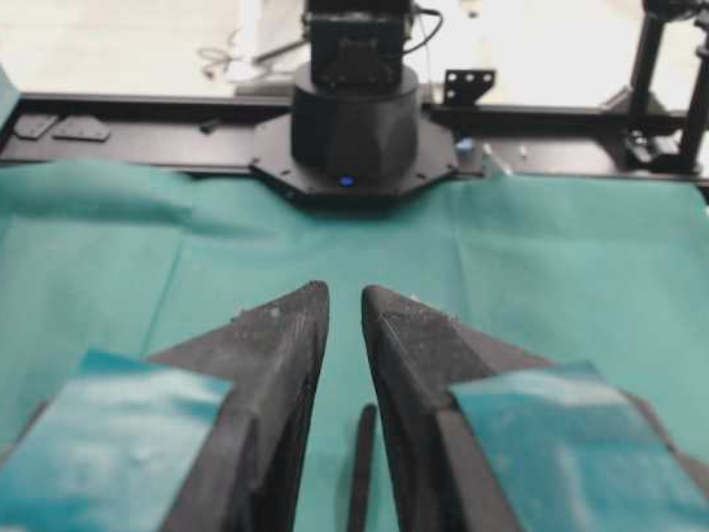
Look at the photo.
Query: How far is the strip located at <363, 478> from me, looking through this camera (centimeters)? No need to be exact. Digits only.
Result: 44
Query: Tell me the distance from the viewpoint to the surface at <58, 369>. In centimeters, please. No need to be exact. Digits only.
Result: 51
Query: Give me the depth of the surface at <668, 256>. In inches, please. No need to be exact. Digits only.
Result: 26
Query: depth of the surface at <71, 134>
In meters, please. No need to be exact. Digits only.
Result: 0.80
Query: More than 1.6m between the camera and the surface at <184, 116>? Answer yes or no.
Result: no
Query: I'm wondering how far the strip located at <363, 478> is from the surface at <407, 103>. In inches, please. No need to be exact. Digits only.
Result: 14
